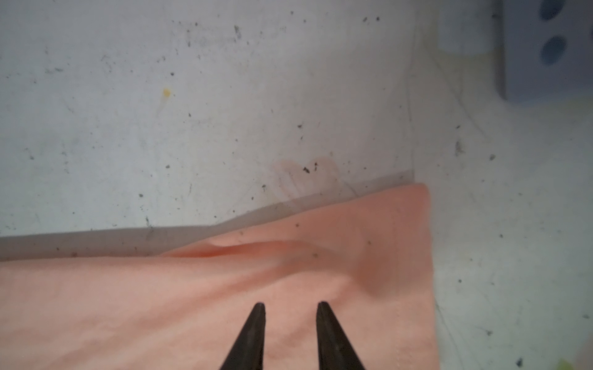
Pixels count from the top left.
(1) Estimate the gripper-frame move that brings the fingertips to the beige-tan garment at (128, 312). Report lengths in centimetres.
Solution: In the gripper's frame, the offset from the fingertips to the beige-tan garment at (128, 312) is 9.7 centimetres to the left, 2.9 centimetres down and 2.1 centimetres forward.
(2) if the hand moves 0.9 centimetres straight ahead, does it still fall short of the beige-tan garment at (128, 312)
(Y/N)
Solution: Y
